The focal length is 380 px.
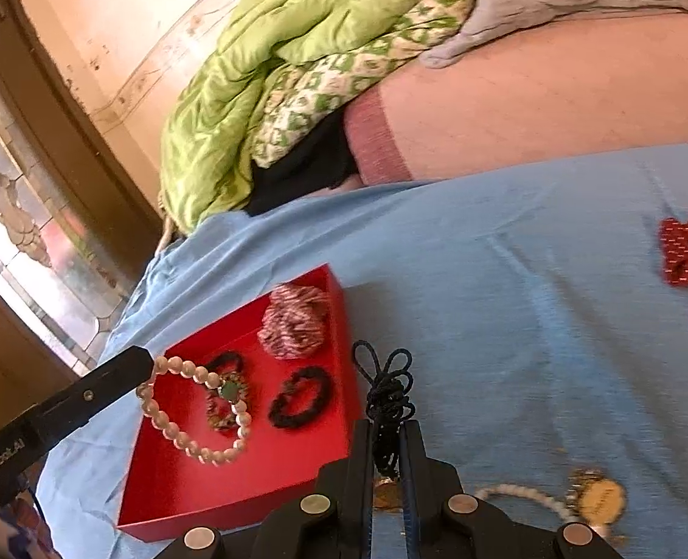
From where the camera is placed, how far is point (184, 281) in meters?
0.63

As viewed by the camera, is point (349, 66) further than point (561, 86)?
Yes

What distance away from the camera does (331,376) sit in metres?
0.30

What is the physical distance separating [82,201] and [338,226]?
3.198 ft

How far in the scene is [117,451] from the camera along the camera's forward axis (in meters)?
0.37

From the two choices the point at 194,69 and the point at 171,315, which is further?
the point at 194,69

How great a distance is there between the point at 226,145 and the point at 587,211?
62.7 centimetres

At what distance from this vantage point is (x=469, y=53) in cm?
44.7

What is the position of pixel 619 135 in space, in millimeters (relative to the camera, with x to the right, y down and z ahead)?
(363, -215, 380)

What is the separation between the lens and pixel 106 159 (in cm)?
104.1

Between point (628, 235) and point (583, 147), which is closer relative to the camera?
point (628, 235)

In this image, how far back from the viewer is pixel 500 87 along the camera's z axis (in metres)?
0.44

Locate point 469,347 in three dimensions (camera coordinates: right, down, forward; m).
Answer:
(0.092, 0.049, 0.259)

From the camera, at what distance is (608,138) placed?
1.284ft

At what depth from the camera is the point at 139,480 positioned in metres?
0.28

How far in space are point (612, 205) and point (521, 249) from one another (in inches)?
4.56

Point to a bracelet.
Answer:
[515, 492]

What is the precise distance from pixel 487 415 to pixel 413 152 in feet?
1.43
